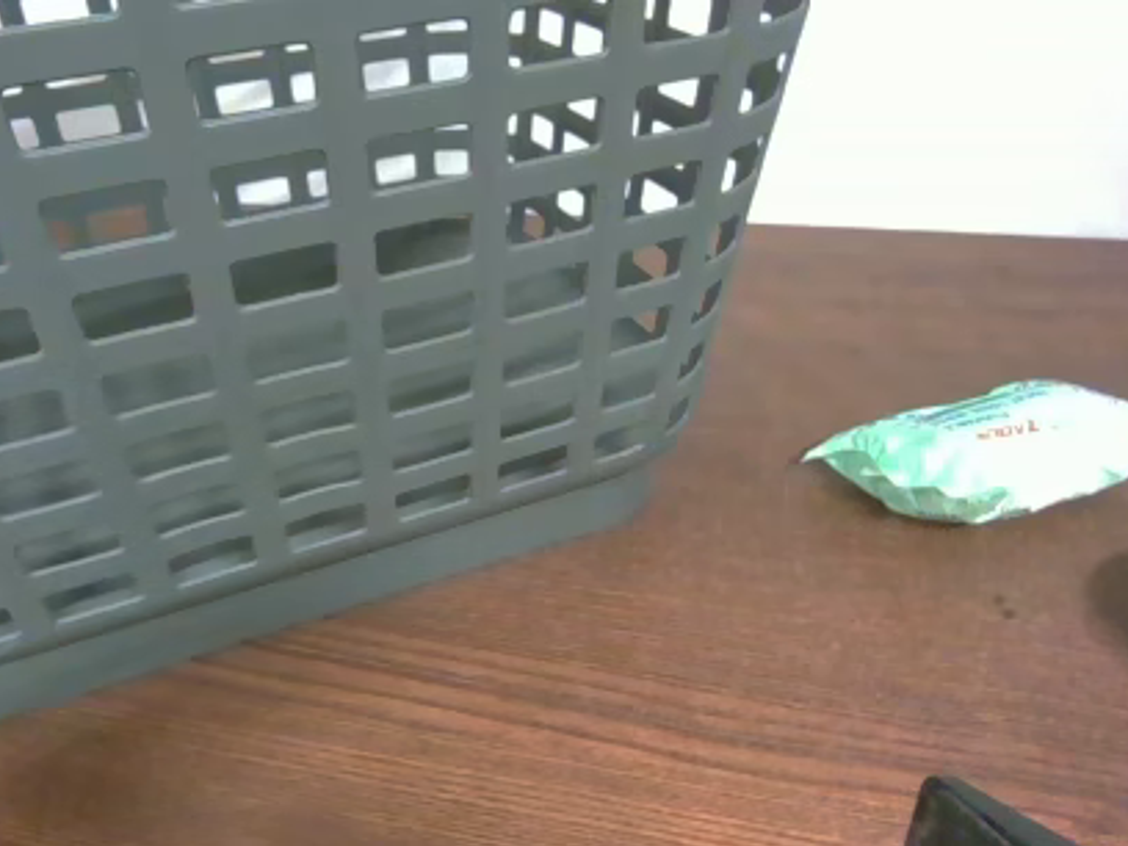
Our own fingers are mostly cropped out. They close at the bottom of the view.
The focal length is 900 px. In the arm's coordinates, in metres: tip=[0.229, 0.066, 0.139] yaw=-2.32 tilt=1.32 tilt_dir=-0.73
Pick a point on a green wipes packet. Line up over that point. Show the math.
Green wipes packet: pixel (974, 460)
Going straight down, the gripper lands: below the image
Gap right in the image: about 0.182 m
Gap up in the image: about 0.208 m
Image right, in the arm's axes = (cos(yaw), sin(yaw)) = (cos(-2.32), sin(-2.32)) = (-0.681, -0.732)
Image up, in the arm's axes = (-sin(yaw), cos(yaw)) = (0.732, -0.681)
Move = gap right * image right + gap up * image up = 0.182 * (-0.681, -0.732) + 0.208 * (0.732, -0.681) = (0.028, -0.275) m
New position = tip + move = (0.229, 0.066) + (0.028, -0.275) = (0.257, -0.209) m
Length of the move = sqrt(0.028^2 + (-0.275)^2) = 0.276 m
Lined up before the move (within 0.02 m)? 0.276 >= 0.02, so no
